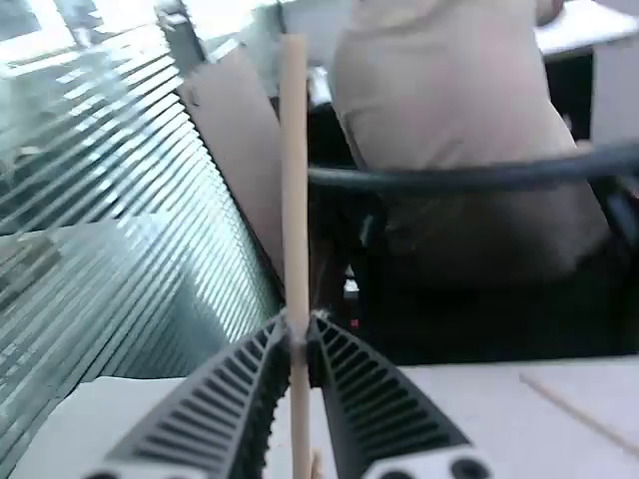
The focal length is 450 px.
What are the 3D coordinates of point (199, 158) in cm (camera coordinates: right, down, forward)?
(-25.2, -17.5, 102.9)

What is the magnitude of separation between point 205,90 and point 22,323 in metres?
0.720

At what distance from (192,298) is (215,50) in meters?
0.713

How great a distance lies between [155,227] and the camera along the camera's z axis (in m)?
0.844

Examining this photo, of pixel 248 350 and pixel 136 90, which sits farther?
pixel 136 90

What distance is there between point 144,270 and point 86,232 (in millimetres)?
131

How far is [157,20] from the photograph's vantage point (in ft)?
3.293

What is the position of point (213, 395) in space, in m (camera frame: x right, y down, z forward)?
(-0.021, 0.034, 0.098)

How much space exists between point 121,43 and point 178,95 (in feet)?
0.534

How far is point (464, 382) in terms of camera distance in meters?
0.437

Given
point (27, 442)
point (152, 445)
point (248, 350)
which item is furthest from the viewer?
point (27, 442)

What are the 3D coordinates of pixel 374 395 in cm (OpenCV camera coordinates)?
(1.4, 3.5, 9.9)

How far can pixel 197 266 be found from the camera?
936mm

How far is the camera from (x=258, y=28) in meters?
1.590

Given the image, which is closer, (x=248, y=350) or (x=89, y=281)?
(x=248, y=350)

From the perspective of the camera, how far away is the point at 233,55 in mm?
1299

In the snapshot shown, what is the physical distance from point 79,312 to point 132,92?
0.440 m

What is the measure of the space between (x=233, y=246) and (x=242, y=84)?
515 millimetres

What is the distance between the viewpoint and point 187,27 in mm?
1118

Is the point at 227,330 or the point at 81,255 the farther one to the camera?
the point at 227,330

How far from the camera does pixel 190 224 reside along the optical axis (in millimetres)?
944

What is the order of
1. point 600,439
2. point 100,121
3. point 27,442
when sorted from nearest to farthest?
point 600,439 → point 27,442 → point 100,121

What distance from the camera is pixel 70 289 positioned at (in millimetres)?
645
